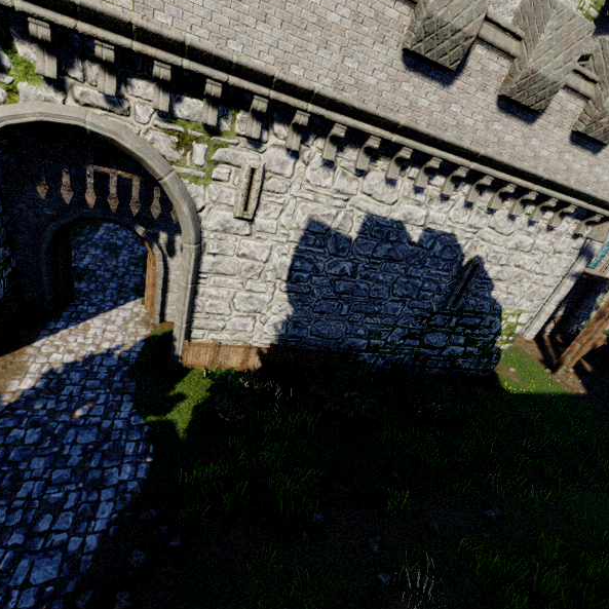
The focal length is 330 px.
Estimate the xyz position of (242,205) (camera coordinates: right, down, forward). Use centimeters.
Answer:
(-161, -255, 858)

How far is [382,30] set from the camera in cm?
720

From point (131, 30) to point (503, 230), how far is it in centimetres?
1178

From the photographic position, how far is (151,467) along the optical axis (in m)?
7.57

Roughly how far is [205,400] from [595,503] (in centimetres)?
1243

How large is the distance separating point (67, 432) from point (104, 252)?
10.1m

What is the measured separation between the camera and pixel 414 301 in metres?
12.2

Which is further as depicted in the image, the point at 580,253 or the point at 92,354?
the point at 580,253

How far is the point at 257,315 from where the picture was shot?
34.8 ft

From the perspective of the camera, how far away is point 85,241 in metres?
15.5

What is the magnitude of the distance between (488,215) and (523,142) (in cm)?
228

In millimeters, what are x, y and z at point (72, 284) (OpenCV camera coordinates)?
(-8262, -682, 11549)

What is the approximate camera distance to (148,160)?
7397 millimetres

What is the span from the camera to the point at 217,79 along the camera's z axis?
6.85 metres

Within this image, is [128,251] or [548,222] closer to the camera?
[548,222]

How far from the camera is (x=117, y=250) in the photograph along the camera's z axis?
1573 centimetres

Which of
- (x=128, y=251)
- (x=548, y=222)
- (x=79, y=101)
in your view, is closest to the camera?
(x=79, y=101)

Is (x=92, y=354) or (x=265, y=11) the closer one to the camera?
(x=265, y=11)

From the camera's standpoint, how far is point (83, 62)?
6461 millimetres

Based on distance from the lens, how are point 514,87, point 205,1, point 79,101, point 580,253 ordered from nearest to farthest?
point 205,1 < point 79,101 < point 514,87 < point 580,253

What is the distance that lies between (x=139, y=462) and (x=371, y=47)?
10.7m

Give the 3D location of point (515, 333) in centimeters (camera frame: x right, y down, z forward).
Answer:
(944, 131, 1492)

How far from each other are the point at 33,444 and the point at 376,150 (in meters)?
11.0
